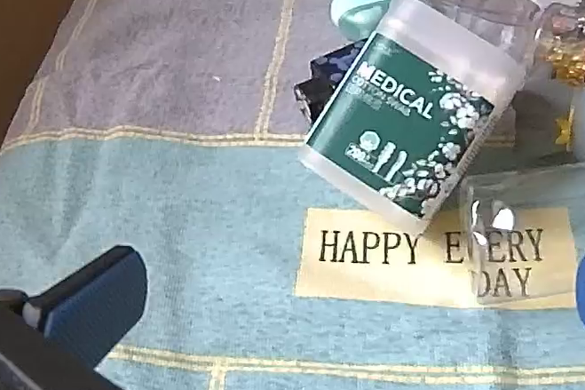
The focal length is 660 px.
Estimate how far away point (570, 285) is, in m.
0.27
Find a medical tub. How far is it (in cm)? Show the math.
Location: (415, 105)
Edge pixels: (358, 53), (493, 129)
Span in pixels = √((493 − 358)² + (129 − 53)²) = 155 px
True span ≈ 6.3 cm
Depth = focal length × true span ÷ span in pixels = 660 × 6.3 ÷ 155 = 26.8 cm
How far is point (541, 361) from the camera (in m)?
0.24
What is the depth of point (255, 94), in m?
0.37
